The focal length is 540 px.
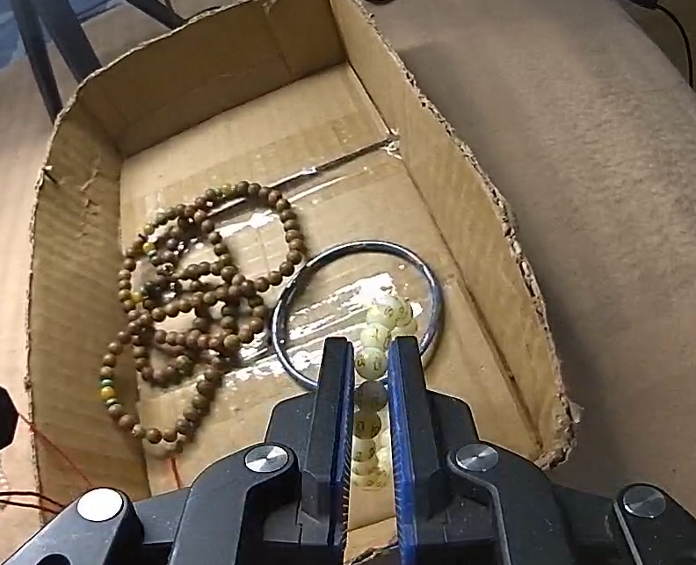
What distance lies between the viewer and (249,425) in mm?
210

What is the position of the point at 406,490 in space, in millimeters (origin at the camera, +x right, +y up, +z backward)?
(9, -32, -79)

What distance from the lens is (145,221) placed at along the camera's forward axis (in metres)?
0.28

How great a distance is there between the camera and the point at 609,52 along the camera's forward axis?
10.32 inches

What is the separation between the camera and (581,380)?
190 millimetres

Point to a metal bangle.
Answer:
[355,257]

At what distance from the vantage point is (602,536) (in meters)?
0.07

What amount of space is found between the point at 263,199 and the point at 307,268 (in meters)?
0.05

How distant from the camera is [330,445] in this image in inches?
3.44

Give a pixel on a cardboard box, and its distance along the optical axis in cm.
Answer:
[467,172], 17.5 cm

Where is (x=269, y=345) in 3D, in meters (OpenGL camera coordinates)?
(-0.033, -0.027, -0.225)

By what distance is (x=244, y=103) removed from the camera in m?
0.30

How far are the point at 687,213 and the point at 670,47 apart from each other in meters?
0.63

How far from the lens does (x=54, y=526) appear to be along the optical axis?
6.4cm

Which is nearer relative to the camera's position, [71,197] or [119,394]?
[119,394]

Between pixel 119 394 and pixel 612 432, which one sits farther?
pixel 119 394

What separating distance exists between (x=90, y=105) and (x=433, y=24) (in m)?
0.21

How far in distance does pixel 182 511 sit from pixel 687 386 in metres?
0.19

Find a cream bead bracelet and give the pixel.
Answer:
(377, 331)

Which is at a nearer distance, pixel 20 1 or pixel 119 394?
pixel 119 394
